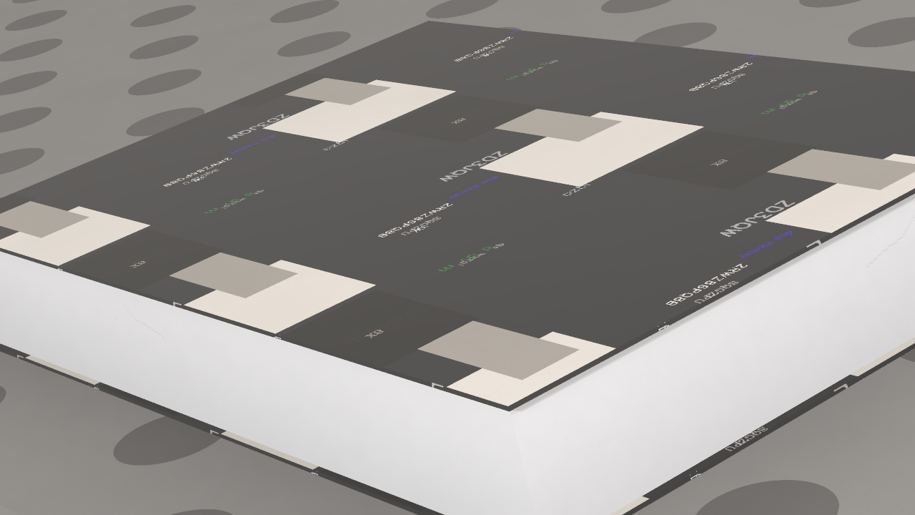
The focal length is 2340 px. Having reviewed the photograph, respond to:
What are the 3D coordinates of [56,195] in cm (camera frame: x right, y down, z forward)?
(-9.7, -1.5, 56.6)

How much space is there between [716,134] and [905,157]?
52 millimetres

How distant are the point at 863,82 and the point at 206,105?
0.284 metres

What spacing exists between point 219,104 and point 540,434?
1.177 feet

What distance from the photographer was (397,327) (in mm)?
432

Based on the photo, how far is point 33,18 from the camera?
92.3cm

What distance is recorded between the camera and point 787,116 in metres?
0.495

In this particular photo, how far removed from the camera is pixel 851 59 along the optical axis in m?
0.626

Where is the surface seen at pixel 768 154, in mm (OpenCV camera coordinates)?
(63, -21, 475)

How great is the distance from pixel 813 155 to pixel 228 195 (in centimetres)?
14.0

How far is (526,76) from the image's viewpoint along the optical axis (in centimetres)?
57.0

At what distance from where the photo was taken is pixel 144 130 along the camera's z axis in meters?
0.724

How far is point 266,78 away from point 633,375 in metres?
0.365

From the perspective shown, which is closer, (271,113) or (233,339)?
(233,339)

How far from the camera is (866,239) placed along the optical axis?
1.427 feet

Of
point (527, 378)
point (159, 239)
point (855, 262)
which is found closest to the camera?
point (527, 378)

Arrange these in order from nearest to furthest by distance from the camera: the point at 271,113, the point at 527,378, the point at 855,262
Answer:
the point at 527,378, the point at 855,262, the point at 271,113

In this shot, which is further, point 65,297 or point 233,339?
point 65,297

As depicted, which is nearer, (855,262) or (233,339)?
(855,262)

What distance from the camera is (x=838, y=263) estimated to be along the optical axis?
1.416 ft

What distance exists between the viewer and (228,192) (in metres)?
0.536

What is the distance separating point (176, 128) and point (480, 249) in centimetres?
16.1

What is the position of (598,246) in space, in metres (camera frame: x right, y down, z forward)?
(0.027, -0.002, 0.447)
